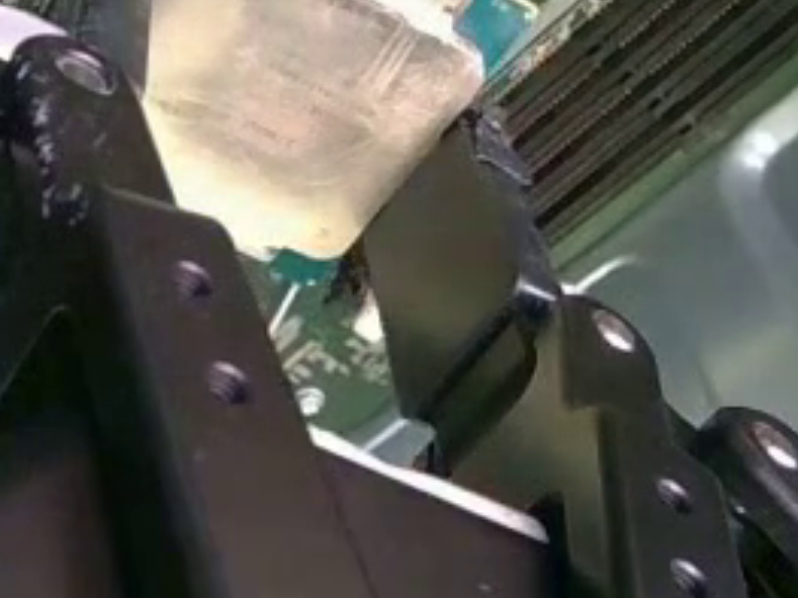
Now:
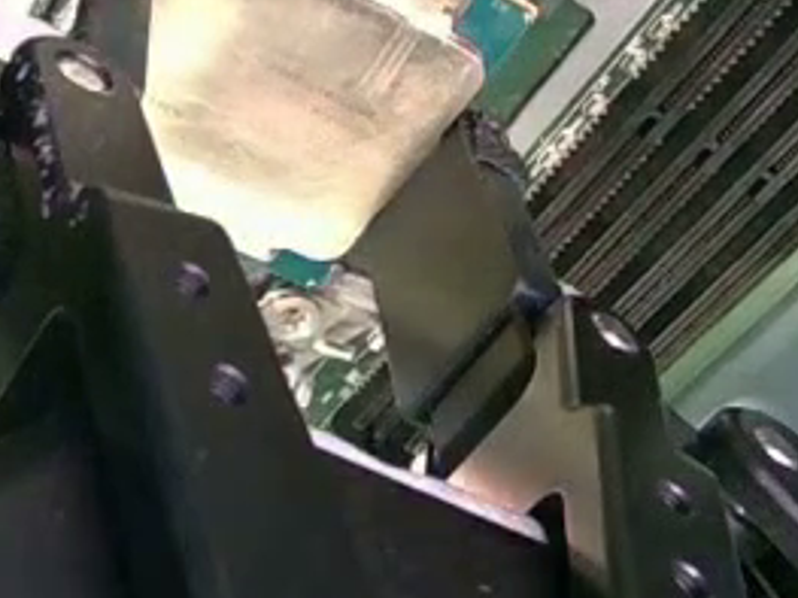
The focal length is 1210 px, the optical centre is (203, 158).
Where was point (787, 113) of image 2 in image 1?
[682, 57]
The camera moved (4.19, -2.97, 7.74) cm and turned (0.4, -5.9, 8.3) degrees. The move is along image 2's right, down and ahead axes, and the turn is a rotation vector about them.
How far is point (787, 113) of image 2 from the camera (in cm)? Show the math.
Match in image 1: (682, 57)
Lens distortion: small
With the camera's turn undone = (682, 57) rotated by (-0.4, 5.9, -8.3) degrees = (812, -20)
Shift in y = -20 - 113 = -133 px
Pixels from centre = -20 - 158 = -178 px
Depth = (focal length × move down - pixels from centre × move ahead) / shift = (1210 × (-2.97) - (-178) × 7.74) / (-133) = (-3593.7 - (-1377.72)) / (-133) = -2215.98 / (-133) = 16.7 cm
